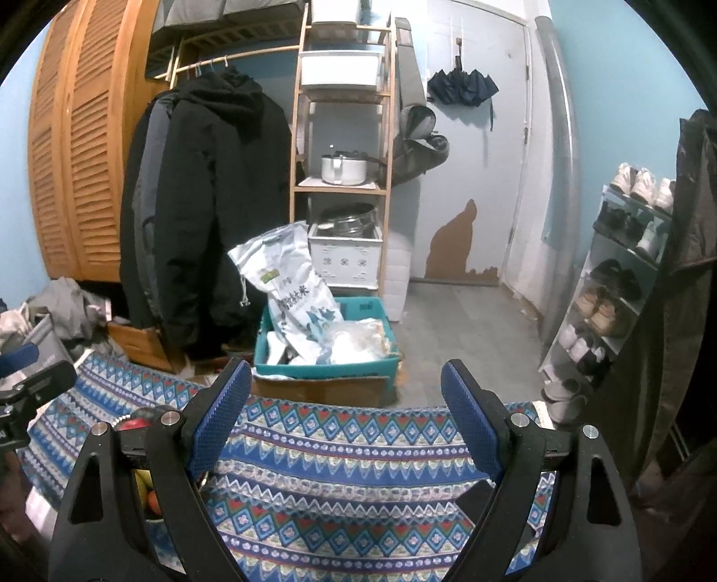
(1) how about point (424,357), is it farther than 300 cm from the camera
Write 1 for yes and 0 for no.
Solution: 0
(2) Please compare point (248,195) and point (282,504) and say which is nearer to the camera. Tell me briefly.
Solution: point (282,504)
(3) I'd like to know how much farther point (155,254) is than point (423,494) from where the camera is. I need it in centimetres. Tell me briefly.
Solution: About 23.4 cm further away.
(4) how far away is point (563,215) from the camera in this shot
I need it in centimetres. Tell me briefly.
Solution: Depth: 108.3 cm.
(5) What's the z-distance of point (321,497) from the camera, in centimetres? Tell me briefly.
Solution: Point (321,497) sits about 33.9 cm away.
